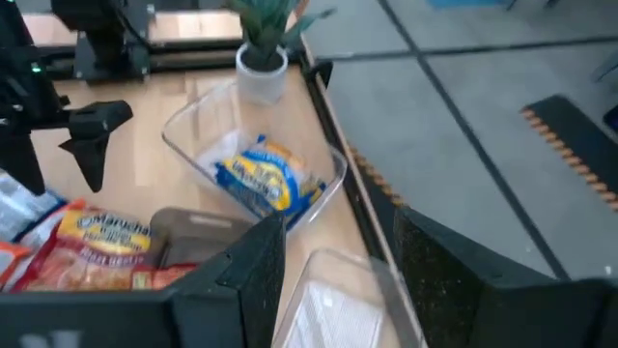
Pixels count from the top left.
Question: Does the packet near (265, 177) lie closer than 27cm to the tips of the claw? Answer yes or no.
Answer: no

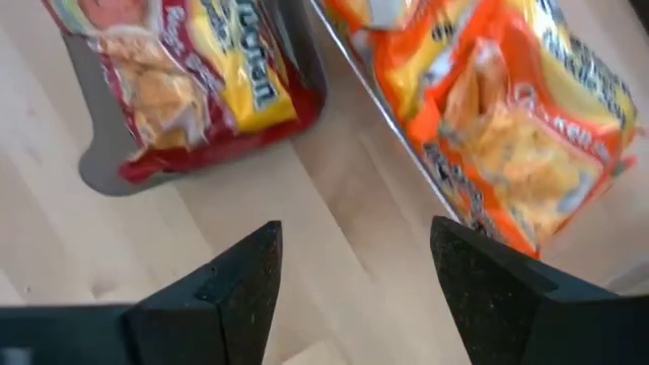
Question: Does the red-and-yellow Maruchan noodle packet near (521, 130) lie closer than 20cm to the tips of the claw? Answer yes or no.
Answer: yes

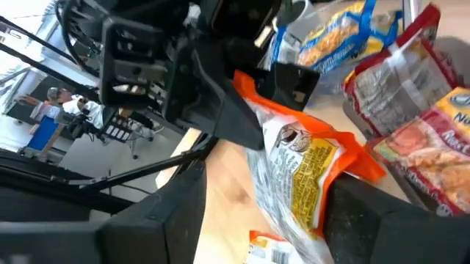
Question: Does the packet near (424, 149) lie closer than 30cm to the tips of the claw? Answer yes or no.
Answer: yes

